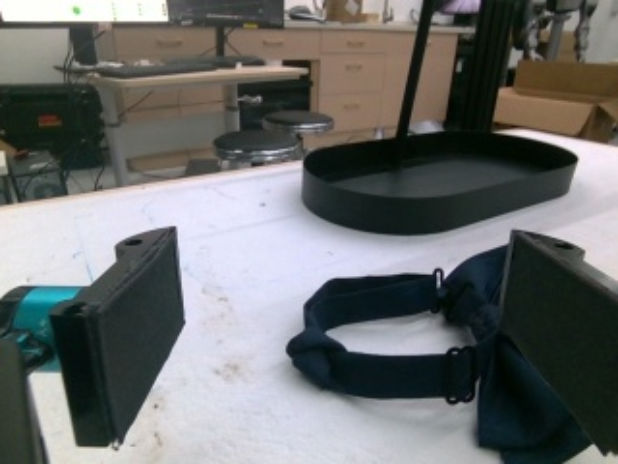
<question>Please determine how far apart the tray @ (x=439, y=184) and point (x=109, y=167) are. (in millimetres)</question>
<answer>~2685 mm.</answer>
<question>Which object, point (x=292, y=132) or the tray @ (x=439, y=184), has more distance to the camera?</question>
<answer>Point (x=292, y=132).</answer>
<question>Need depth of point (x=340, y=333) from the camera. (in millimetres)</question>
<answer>~210 mm.</answer>
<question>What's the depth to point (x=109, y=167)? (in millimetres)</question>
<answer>~2672 mm.</answer>
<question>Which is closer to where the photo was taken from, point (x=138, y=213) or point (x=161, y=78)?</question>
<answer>Point (x=138, y=213).</answer>
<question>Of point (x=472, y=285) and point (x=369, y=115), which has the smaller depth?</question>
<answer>Point (x=472, y=285).</answer>
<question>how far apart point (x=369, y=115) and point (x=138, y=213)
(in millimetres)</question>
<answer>~3022 mm.</answer>
